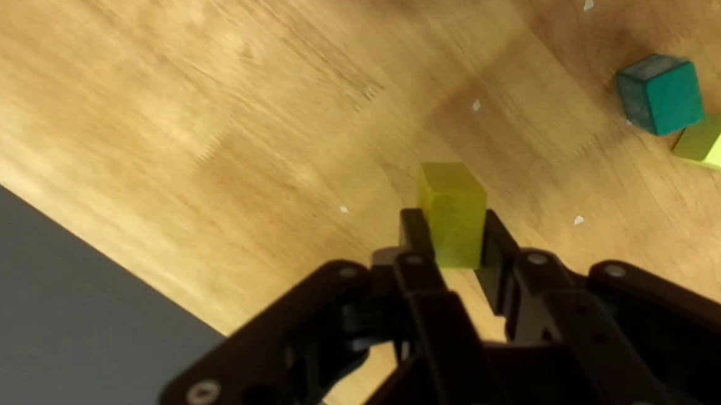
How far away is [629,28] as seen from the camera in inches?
9.68

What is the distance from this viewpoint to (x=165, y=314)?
1.363ft

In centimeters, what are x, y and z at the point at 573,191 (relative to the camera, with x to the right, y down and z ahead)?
(13.7, -0.7, 28.9)

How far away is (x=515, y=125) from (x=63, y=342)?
473 millimetres

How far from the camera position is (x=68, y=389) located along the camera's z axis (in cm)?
49.2

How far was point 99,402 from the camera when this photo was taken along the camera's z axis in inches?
19.62

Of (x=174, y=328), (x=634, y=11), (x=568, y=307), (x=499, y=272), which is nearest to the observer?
(x=568, y=307)

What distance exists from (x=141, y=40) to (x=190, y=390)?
0.796ft

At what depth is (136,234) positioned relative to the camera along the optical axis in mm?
323

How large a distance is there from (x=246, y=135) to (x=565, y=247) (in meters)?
0.22

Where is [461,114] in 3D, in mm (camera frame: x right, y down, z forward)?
(60, -53, 272)

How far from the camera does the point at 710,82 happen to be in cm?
25.5

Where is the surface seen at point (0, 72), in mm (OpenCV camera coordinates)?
(-214, -77, 278)

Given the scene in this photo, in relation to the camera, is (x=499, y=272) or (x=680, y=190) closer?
(x=499, y=272)

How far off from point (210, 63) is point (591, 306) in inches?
9.54

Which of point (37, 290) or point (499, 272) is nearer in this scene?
point (499, 272)

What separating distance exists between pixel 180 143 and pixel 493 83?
0.20m

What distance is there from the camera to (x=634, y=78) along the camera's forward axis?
0.24m

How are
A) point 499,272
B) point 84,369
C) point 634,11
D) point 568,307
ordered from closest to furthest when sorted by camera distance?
point 568,307 < point 499,272 < point 634,11 < point 84,369

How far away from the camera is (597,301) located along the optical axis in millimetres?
99

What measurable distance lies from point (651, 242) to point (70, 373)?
0.55 m

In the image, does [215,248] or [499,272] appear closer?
[499,272]

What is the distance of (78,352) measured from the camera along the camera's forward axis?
46.7cm
